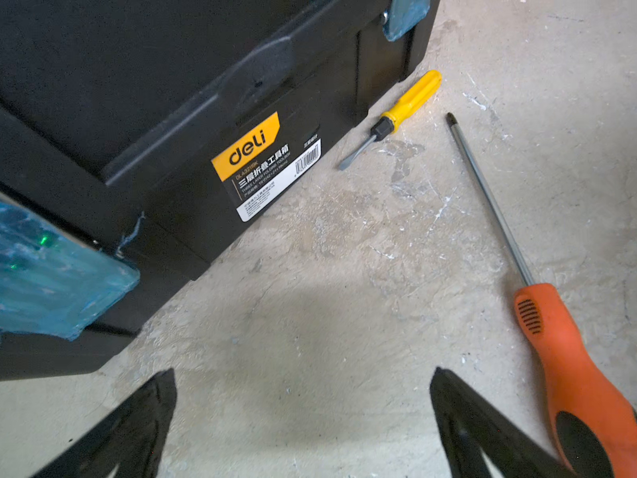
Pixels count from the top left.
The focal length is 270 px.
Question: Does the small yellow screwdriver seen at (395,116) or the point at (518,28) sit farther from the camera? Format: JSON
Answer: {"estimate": "point at (518,28)"}

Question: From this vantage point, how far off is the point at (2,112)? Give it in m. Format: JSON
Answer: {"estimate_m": 0.073}

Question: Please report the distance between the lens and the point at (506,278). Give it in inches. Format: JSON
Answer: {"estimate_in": 7.2}

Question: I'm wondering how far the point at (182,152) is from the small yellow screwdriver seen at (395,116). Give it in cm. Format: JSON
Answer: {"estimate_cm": 17.8}

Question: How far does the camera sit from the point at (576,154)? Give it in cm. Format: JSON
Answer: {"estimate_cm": 21.3}

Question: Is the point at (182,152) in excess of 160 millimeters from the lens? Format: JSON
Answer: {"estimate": false}

